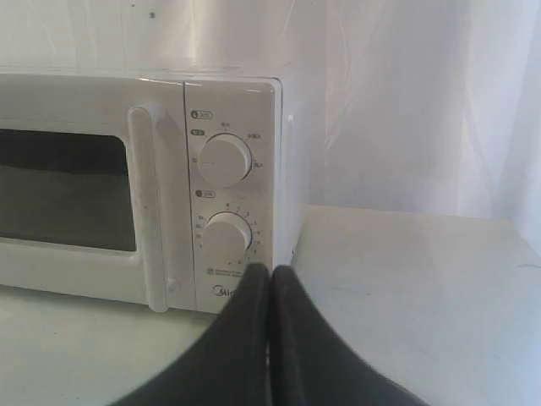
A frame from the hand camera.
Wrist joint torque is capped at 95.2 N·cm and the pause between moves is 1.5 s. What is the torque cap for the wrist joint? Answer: 95.2 N·cm
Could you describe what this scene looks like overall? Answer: A white microwave with a dark window, a vertical handle and two round dials sits at the left on a pale surface. Behind it hangs a whitish, translucent-looking backdrop, and the surface to the right is empty. Dark gripper fingers reach in from the bottom of the view.
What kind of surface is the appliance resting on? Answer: A plain, pale tabletop
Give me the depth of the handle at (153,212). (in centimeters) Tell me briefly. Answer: 38.2 centimeters, roughly.
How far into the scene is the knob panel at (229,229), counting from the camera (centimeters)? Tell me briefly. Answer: Depth: 39.1 centimeters.
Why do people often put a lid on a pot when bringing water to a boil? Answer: A lid traps heat and steam, so the water boils sooner.
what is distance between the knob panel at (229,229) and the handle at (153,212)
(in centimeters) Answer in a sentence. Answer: It comes to 7.1 centimeters.
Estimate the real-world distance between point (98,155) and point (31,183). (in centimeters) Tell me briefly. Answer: Roughly 9.5 centimeters in a straight line.
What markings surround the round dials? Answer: Small printed numbers and symbols
